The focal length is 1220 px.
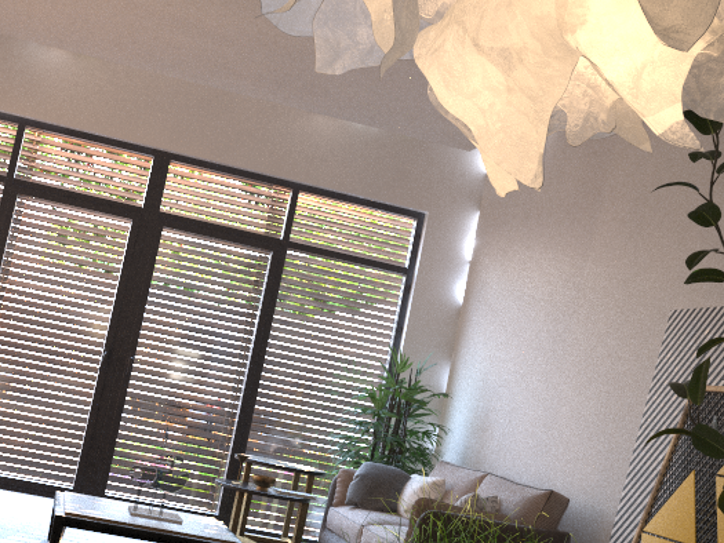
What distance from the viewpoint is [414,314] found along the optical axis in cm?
1029

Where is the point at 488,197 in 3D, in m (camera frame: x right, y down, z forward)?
(1.07, -0.62, 10.32)

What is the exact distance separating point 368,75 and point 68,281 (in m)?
3.12

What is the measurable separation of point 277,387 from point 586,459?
3.43 meters

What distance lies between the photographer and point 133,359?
9.79 metres

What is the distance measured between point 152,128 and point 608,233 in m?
3.96

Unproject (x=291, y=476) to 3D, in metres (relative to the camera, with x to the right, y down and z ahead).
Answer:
(-0.59, 1.70, 10.12)

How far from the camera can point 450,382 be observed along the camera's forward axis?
1024 cm

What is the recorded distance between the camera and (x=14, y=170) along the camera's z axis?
968 centimetres

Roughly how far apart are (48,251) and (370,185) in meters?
2.70

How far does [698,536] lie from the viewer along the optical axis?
5.78 meters

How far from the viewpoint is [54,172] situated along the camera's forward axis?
9822 mm

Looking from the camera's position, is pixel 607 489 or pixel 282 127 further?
pixel 282 127

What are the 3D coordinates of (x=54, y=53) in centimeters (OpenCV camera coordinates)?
(-246, -175, 971)

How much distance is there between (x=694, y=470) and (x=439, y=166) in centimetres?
500

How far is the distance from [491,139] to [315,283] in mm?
8702

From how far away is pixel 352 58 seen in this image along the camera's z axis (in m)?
2.02

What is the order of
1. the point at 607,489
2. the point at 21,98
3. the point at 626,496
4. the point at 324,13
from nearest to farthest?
the point at 324,13, the point at 626,496, the point at 607,489, the point at 21,98

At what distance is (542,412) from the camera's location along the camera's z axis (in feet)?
26.9

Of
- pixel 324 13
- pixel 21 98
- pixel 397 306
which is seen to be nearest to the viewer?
pixel 324 13

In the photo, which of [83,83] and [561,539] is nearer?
[561,539]

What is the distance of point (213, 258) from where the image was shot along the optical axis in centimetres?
1009

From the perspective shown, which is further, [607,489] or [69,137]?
[69,137]
